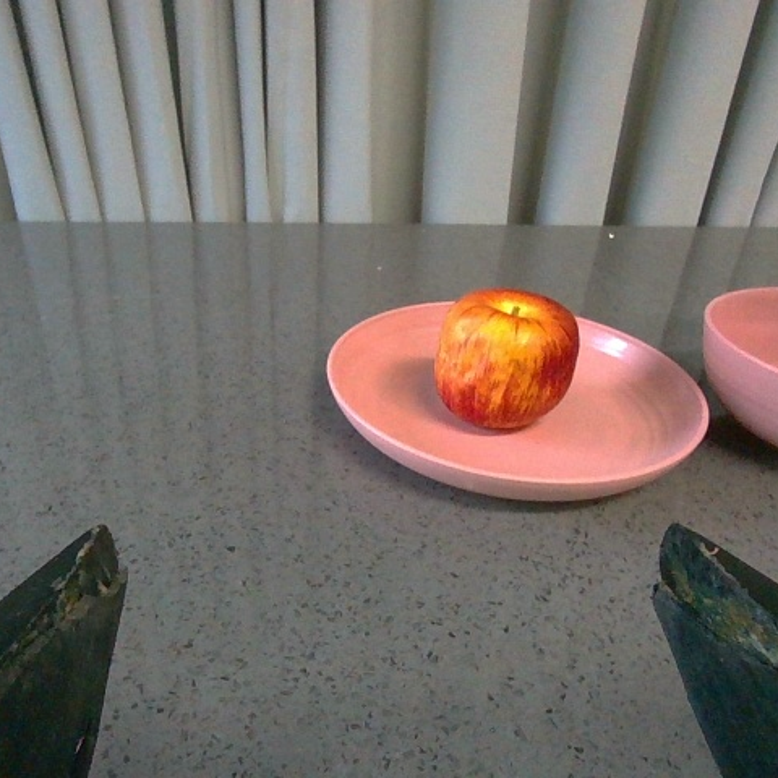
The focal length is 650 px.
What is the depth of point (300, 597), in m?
0.24
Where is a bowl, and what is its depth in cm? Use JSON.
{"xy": [770, 336], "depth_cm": 37.9}
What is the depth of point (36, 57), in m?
0.62
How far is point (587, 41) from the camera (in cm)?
62.3
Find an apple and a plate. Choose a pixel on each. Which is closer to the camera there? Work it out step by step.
Apple: at (508, 341), depth ≈ 30.0 cm
Plate: at (631, 417), depth ≈ 34.6 cm
Comparison: 30.0 < 34.6
Closer to the camera: apple
